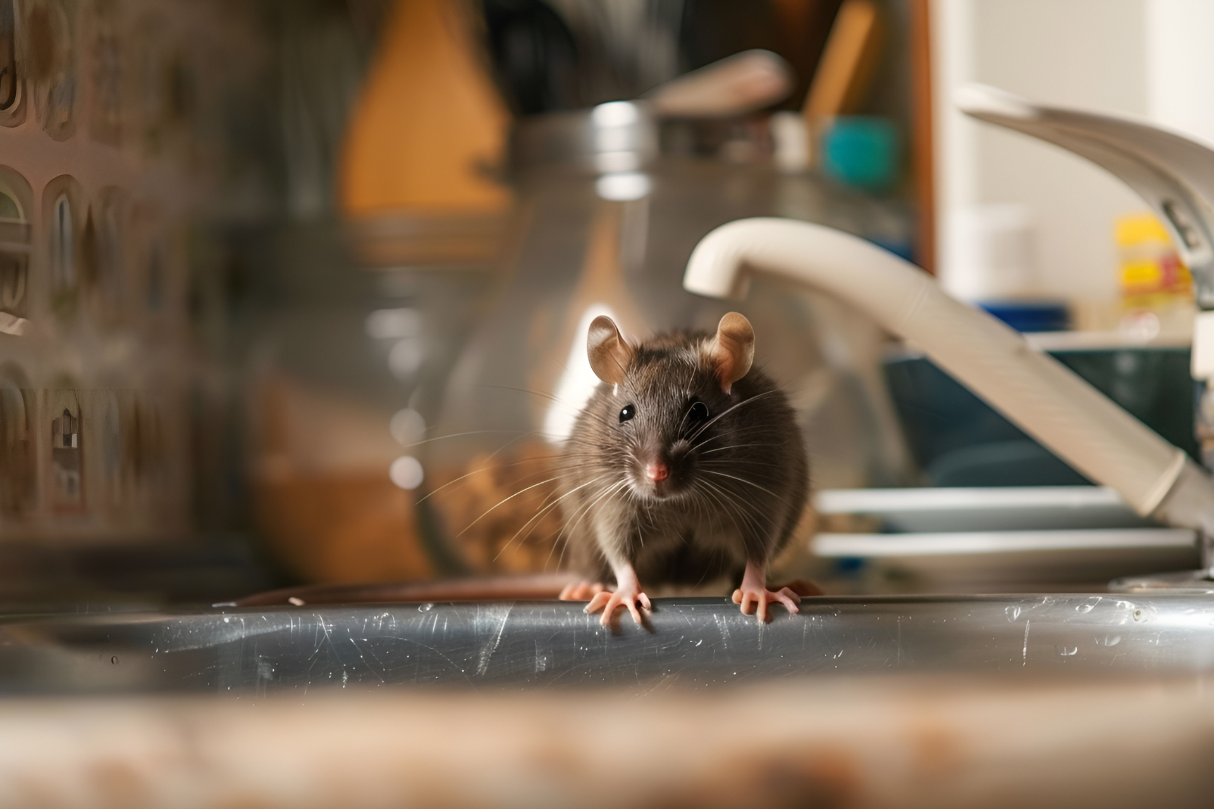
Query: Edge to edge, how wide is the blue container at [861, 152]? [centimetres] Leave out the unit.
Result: 5
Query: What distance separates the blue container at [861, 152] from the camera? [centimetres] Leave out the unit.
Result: 99
